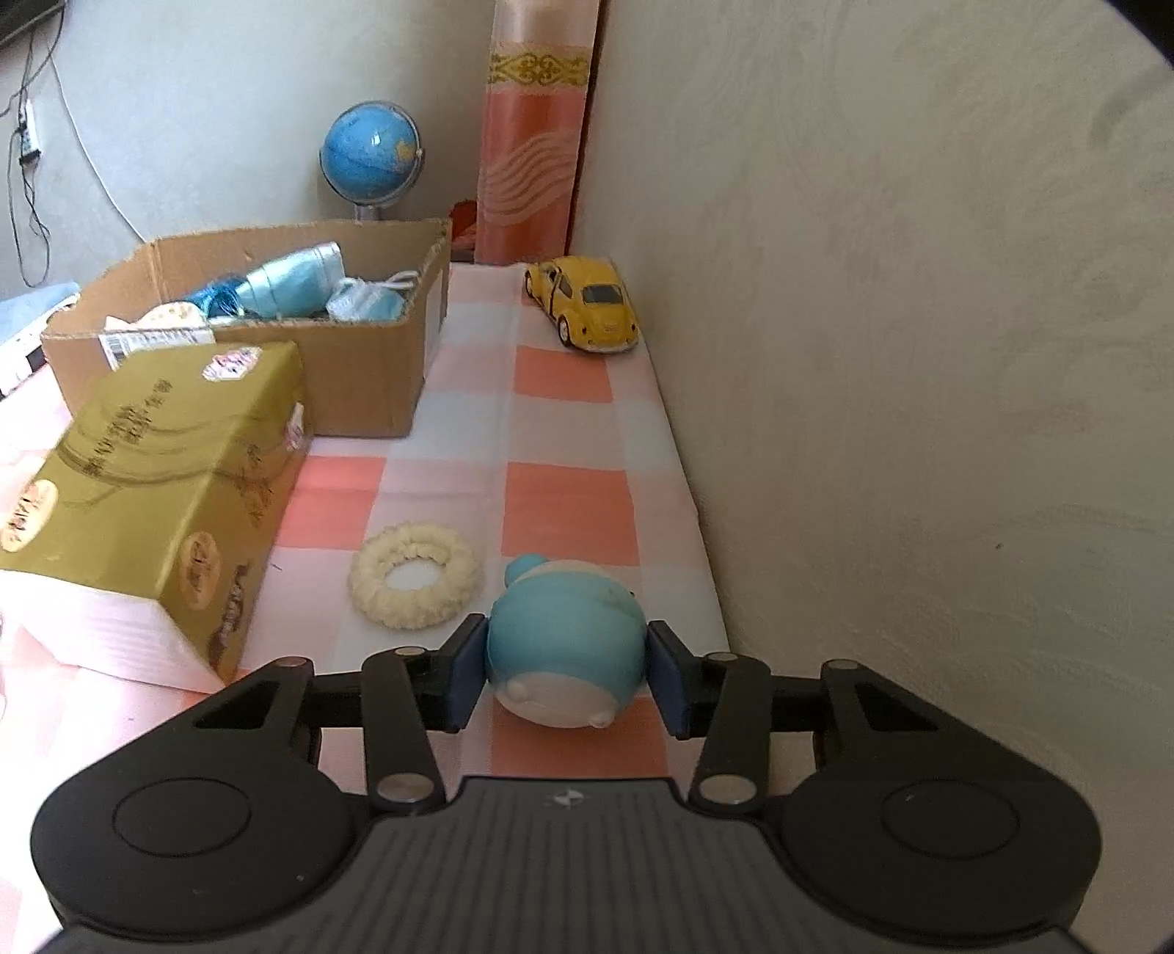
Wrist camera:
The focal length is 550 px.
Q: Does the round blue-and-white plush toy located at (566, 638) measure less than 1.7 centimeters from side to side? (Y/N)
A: N
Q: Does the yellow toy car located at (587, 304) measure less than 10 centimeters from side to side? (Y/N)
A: Y
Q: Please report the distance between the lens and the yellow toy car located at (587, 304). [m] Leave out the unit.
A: 0.321
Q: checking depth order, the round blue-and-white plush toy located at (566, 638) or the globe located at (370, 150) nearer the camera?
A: round blue-and-white plush toy
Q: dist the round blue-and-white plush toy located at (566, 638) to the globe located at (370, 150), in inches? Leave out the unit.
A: 40.6
